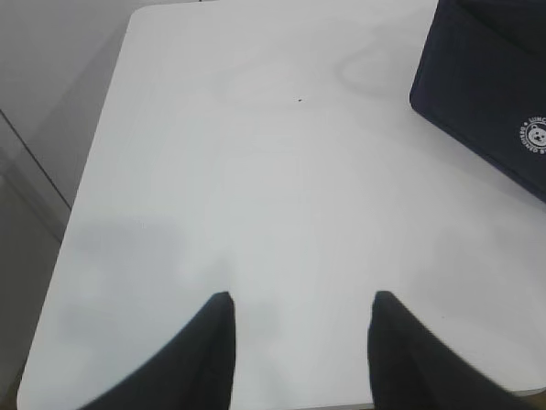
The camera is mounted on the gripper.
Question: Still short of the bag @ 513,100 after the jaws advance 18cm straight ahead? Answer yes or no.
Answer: Yes

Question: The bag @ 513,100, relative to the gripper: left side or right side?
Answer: right

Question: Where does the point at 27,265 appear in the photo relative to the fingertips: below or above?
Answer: Above

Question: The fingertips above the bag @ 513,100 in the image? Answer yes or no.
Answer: No

